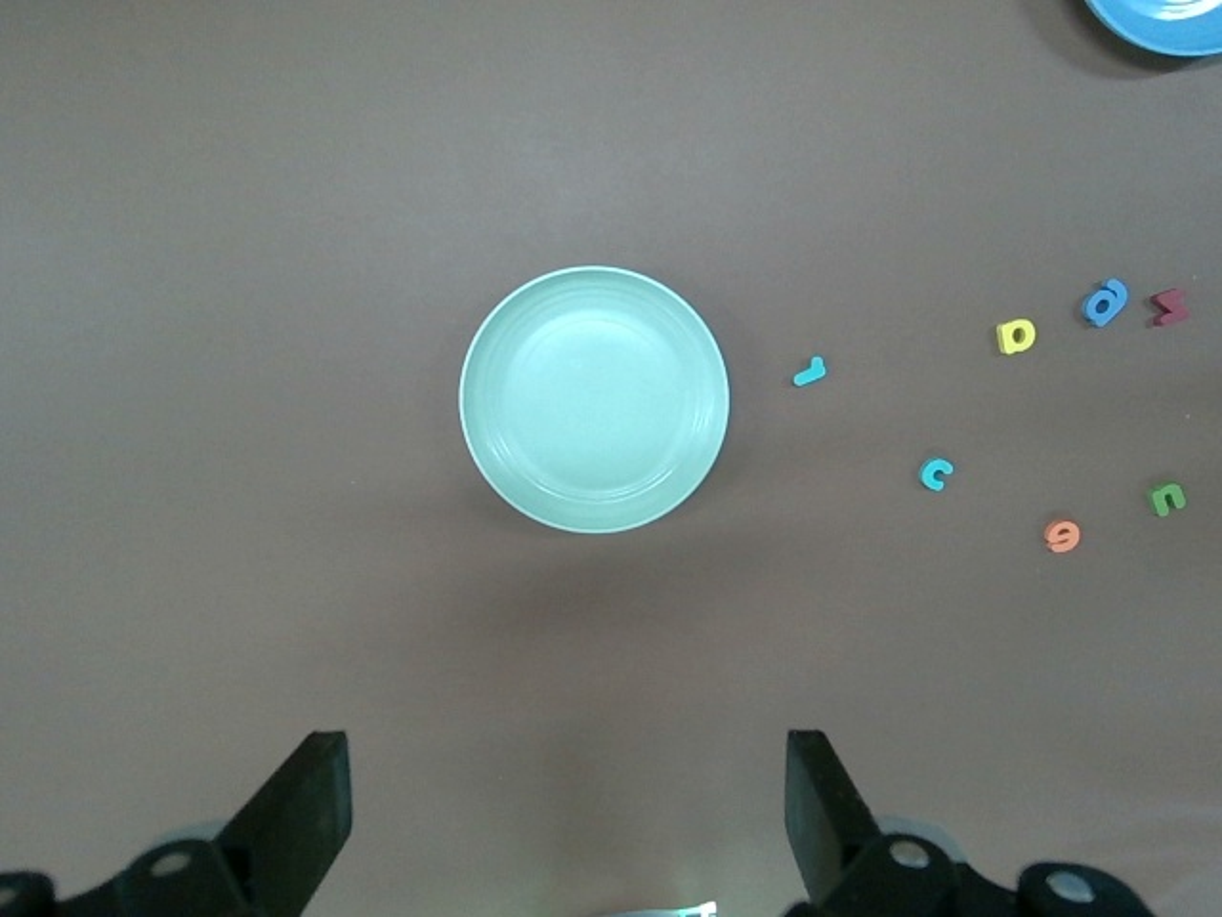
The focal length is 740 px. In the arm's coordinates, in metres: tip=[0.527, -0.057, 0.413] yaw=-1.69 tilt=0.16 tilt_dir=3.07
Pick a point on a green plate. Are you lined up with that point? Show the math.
Green plate: pixel (596, 386)
Where the gripper would land: (597, 417)
Gap right in the picture: about -0.001 m
Gap up in the picture: about 0.023 m
Picture right, in the arm's axes = (cos(yaw), sin(yaw)) = (cos(-1.69), sin(-1.69)) = (-0.119, -0.993)
Picture up, in the arm's axes = (-sin(yaw), cos(yaw)) = (0.993, -0.119)
Move = gap right * picture right + gap up * picture up = -0.001 * (-0.119, -0.993) + 0.023 * (0.993, -0.119) = (0.023, -0.002) m
Target = tip + move = (0.527, -0.057) + (0.023, -0.002) = (0.550, -0.059) m
Distance to move = sqrt(0.023^2 + (-0.002)^2) = 0.023 m
Lined up (within 0.02 m)? 0.023 >= 0.02, so no
